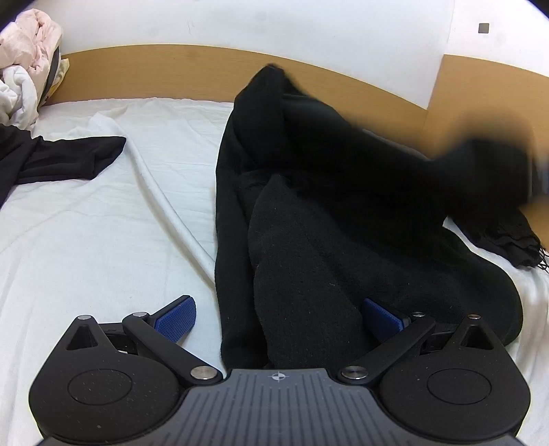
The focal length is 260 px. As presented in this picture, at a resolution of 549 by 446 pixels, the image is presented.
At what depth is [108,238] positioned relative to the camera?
6.87 inches

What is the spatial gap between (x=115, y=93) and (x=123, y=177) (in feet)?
2.52

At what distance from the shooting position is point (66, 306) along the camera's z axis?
0.12 meters

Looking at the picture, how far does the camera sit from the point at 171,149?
0.36 m

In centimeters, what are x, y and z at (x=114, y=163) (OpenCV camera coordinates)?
(-22.6, -9.5, 28.6)

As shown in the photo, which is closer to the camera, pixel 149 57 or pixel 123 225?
pixel 123 225

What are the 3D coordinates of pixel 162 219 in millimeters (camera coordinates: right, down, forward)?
(-106, -13, 213)

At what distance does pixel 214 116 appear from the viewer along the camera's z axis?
2.056 ft

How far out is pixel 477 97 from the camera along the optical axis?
699mm

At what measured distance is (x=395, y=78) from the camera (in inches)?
33.78

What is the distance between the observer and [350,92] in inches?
34.04

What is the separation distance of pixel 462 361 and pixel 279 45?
98.9cm

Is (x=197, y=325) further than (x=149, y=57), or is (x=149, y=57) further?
(x=149, y=57)

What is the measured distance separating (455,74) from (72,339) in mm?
1347

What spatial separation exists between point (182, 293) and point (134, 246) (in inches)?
2.40

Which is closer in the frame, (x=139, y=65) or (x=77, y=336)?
(x=77, y=336)

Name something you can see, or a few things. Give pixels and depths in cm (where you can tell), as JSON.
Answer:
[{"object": "white bed sheet", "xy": [85, 240], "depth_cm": 16.5}, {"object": "black fleece garment", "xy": [308, 240]}]

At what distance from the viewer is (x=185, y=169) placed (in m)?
0.31
